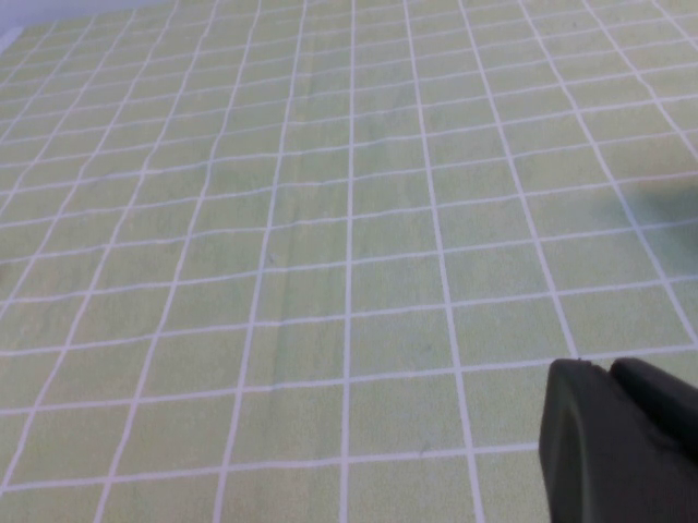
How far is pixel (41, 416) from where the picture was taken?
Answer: 11.9 in
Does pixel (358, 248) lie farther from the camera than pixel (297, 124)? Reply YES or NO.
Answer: NO
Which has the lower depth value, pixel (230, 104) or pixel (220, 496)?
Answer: pixel (220, 496)
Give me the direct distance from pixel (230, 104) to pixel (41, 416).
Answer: 11.5 in
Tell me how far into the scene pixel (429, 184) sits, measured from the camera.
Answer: 15.3 in
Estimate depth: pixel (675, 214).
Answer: 13.0 in
